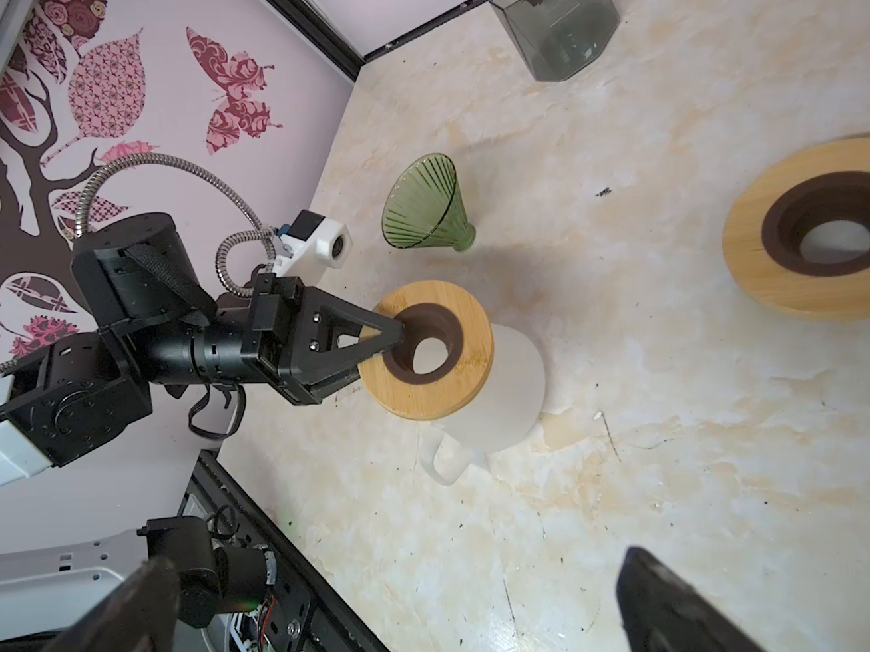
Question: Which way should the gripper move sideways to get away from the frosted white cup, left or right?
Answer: left

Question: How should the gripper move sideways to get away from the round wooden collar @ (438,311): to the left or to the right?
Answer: left

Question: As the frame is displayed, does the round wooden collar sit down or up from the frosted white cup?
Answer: up

